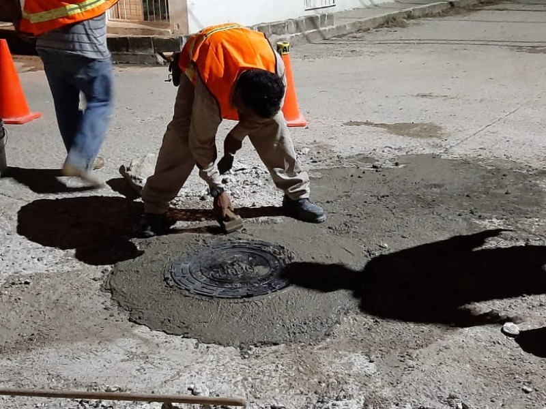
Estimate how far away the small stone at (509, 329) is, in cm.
296.3
